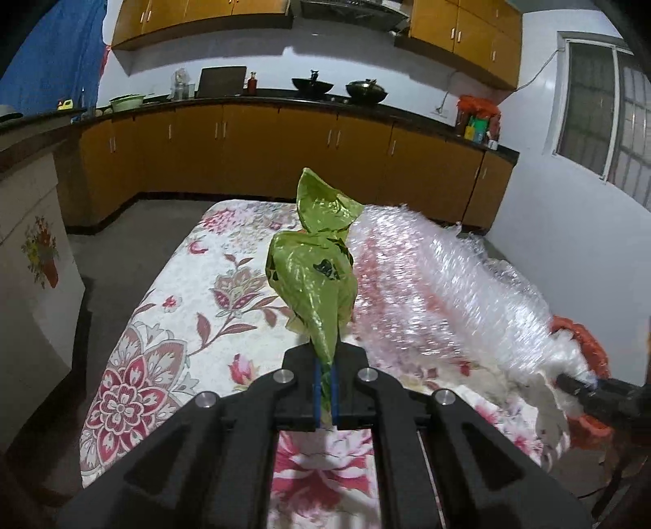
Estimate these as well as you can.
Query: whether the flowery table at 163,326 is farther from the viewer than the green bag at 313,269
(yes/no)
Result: Yes.
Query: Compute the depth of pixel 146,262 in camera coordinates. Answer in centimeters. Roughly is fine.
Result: 105
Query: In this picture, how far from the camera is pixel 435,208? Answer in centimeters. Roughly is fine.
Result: 182
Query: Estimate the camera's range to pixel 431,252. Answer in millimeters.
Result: 253
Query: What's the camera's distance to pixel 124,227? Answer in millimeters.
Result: 1270
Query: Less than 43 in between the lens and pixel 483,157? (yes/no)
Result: No.
